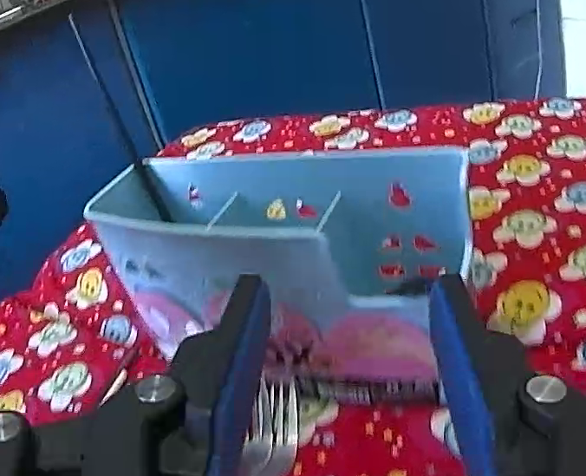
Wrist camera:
Query: Compared to the spot at (x=275, y=286), how much farther from the lens is the spot at (x=40, y=341) (centimeters)? Leave out the unit.
Result: 13.5
Query: How far into the scene is the spot at (x=552, y=179), counting from the camera (centimeters)? Leave out the unit.
Result: 35.8
Query: From the camera's point of view, is the spot at (x=356, y=463) or the spot at (x=18, y=241) farther away?
Result: spot at (x=18, y=241)
Query: Depth estimate for the spot at (x=22, y=205), please. (in centimeters) Leave out the unit.
Result: 76.2
Query: Q: distance between the spot at (x=356, y=463) and the spot at (x=22, y=205) (centimeters)? Leave out the unit.
Result: 71.3
Query: What's the depth of the spot at (x=335, y=48) in this frame (centimeters)? Leave out the unit.
Result: 97.6
Query: What's the length of the vector from the spot at (x=18, y=241) to the spot at (x=335, y=48) (centimeters)? Leave out the unit.
Result: 67.6
